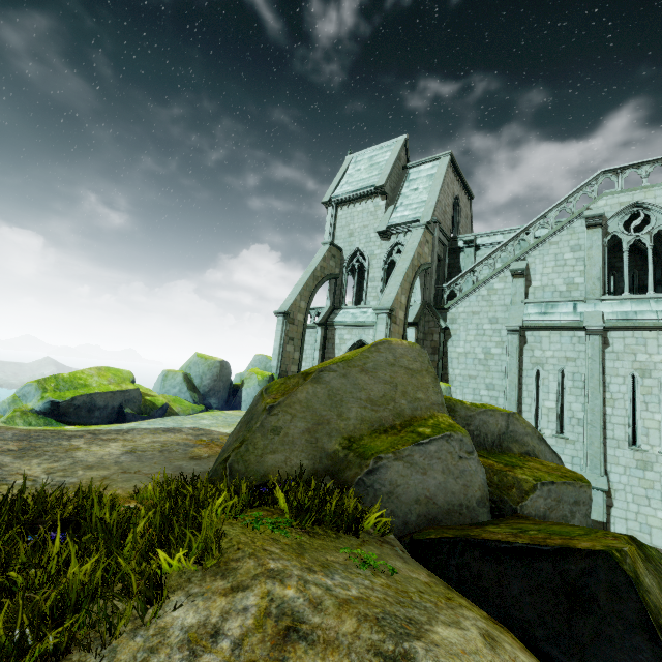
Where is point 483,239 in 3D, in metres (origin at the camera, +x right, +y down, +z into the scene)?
(9.99, -5.99, 21.67)

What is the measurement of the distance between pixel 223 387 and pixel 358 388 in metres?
11.7

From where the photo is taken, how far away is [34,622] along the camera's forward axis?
5.86 ft

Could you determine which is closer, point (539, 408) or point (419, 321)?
point (539, 408)

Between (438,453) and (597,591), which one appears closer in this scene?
(597,591)

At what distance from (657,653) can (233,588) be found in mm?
3365

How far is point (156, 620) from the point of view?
2.03 meters

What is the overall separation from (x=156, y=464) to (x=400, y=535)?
498 centimetres

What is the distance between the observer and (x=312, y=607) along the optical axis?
6.93 ft

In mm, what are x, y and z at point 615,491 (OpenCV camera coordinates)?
(11569, 6530, 13438)

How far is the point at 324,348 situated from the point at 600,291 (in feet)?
50.5

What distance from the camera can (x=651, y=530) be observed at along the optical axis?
1259cm

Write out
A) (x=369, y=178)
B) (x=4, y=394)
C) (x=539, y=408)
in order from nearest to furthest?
(x=539, y=408)
(x=369, y=178)
(x=4, y=394)

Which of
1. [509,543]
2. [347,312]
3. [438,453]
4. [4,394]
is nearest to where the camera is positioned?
[509,543]

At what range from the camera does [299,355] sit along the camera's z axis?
69.3 ft

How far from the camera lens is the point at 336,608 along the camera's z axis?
6.90ft

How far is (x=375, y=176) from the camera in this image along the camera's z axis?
79.7ft

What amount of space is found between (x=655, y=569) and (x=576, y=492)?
351 cm

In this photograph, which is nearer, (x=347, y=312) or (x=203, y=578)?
(x=203, y=578)

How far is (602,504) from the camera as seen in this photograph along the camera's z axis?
13.0 m

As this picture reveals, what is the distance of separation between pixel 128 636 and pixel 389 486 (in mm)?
4237

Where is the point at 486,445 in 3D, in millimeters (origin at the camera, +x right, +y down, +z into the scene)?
(3943, 2895, 8383)

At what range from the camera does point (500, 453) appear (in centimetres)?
834
